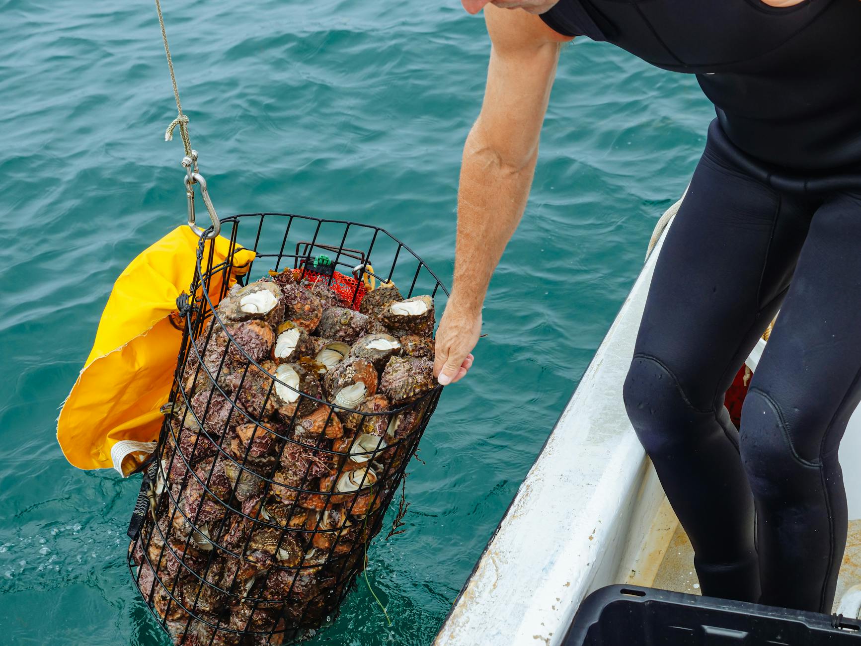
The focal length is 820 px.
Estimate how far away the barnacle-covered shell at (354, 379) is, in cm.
181.7
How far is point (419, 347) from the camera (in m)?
1.963
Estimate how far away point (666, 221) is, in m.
2.697
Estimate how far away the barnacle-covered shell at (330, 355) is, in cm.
201.4
